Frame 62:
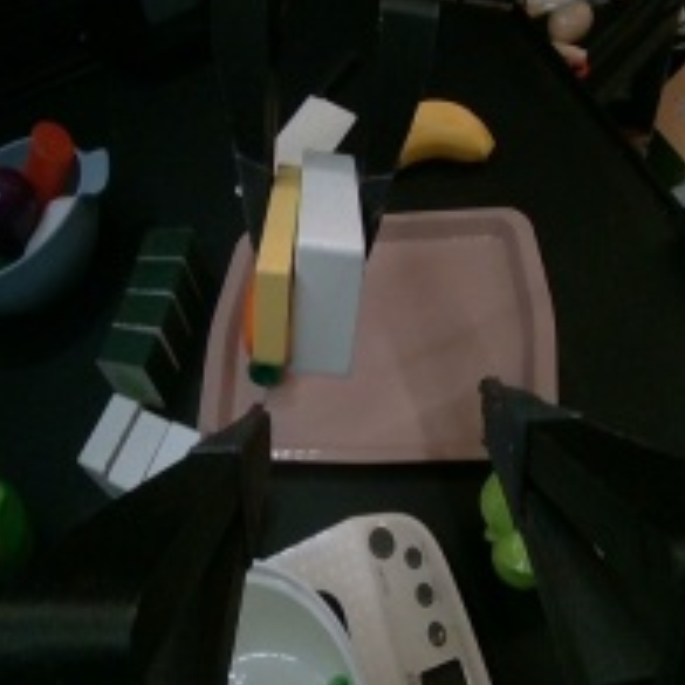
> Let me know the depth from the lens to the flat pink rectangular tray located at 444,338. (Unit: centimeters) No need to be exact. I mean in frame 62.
35 centimeters
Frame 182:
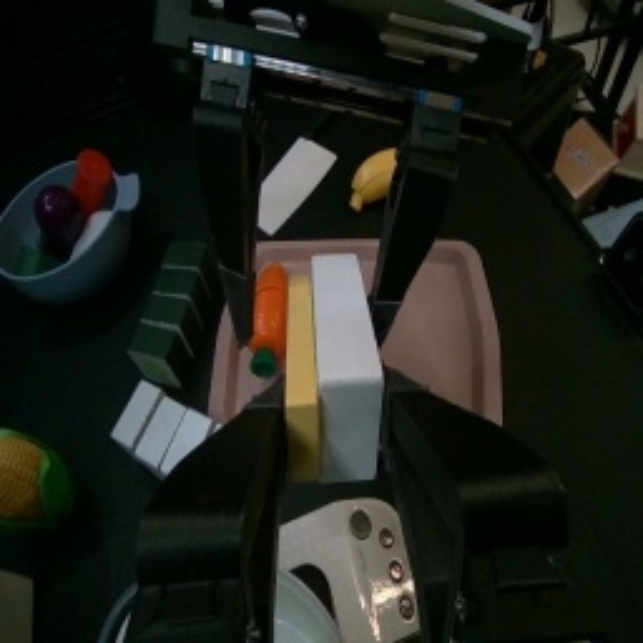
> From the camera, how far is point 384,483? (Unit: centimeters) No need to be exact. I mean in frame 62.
31 centimeters
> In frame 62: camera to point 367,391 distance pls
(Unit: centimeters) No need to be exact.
34 centimeters
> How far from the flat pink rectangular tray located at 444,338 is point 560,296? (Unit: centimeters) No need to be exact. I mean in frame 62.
8 centimeters
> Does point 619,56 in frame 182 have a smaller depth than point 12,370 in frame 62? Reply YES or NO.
NO
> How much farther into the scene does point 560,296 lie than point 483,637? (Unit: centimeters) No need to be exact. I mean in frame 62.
8 centimeters
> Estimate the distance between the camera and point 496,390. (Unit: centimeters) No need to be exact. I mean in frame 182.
28 centimeters
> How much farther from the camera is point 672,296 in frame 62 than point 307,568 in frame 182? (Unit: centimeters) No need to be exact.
11 centimeters
